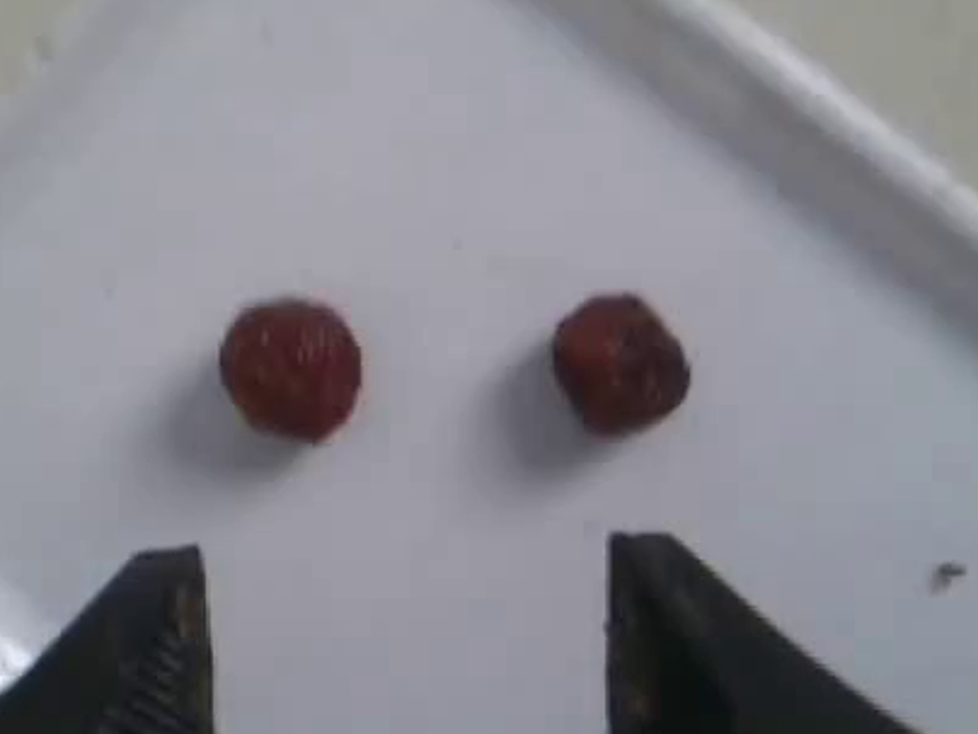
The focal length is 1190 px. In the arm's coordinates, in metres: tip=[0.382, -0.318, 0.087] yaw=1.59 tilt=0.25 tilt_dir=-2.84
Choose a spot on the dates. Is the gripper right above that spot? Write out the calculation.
Dates: at (294, 369)
Where the gripper would land: (435, 412)
Gap right in the picture ≈ -0.025 m
Gap up in the picture ≈ 0.011 m
Picture right, in the arm's axes = (cos(yaw), sin(yaw)) = (cos(1.59), sin(1.59)) = (-0.019, 1.000)
Picture up, in the arm's axes = (-sin(yaw), cos(yaw)) = (-1.000, -0.019)
Move = gap right · picture right + gap up · picture up = -0.025 · (-0.019, 1.000) + 0.011 · (-1.000, -0.019) = (-0.011, -0.025) m
New position = tip + move = (0.382, -0.318) + (-0.011, -0.025) = (0.371, -0.343) m
Length of the move = √((-0.011)² + (-0.025)²) = 0.027 m
Lined up (within 0.02 m)? 0.027 ≥ 0.02, so no
